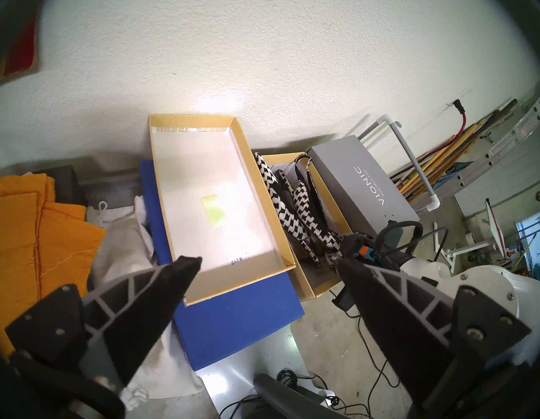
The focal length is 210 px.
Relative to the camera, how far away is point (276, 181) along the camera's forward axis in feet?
1.250

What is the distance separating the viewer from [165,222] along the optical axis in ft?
0.827

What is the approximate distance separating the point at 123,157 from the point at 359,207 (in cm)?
46.8

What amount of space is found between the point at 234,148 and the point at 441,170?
1862mm

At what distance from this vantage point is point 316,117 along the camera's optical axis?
487 mm

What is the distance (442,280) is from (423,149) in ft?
4.803

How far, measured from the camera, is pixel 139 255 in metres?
0.262

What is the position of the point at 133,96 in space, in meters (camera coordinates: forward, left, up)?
(0.258, 0.190, 0.156)

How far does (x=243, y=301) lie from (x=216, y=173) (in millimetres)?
199

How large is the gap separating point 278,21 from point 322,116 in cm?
28.5

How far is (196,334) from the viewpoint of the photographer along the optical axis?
233mm

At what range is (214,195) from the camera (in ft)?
1.049

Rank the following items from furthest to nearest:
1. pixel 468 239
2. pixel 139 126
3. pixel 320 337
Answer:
pixel 468 239
pixel 320 337
pixel 139 126

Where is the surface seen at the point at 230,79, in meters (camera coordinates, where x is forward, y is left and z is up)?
(0.301, 0.060, 0.198)

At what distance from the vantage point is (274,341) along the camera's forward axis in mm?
1097

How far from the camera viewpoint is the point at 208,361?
22.5 cm

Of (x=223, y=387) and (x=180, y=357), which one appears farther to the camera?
(x=223, y=387)

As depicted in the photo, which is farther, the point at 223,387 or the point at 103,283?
the point at 223,387

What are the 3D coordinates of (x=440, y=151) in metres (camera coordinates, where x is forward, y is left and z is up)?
(1.320, -1.210, 0.406)

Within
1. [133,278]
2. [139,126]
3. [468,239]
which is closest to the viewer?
[133,278]

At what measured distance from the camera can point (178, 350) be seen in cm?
23.2

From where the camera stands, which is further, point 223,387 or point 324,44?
point 223,387

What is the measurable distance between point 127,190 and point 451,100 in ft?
3.472
